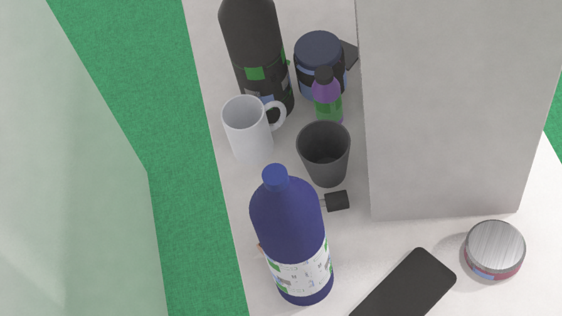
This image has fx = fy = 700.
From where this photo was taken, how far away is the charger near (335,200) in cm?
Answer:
109.0 centimeters
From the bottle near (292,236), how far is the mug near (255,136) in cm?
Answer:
30.9 centimeters
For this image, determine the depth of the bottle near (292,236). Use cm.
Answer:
84.0 centimeters
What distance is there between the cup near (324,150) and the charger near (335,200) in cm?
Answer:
9.9 centimeters
